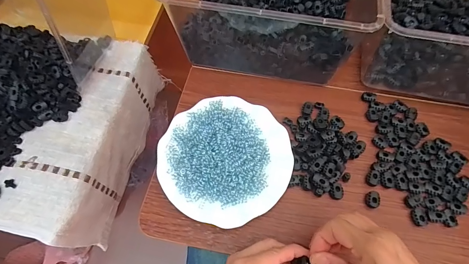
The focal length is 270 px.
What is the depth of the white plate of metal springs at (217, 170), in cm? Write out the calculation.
Endpoints: (156, 162), (294, 162)
True size ≈ 19.4 cm
Size in pixels = 294 − 156 = 138 px
Depth = focal length × true size / size in pixels = 270 × 19.4 / 138 = 38.0 cm
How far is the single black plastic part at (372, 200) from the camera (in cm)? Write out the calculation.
Endpoints: (372, 190), (372, 208)
True size ≈ 2.4 cm
Size in pixels = 208 − 190 = 18 px
Depth = focal length × true size / size in pixels = 270 × 2.4 / 18 = 36.0 cm
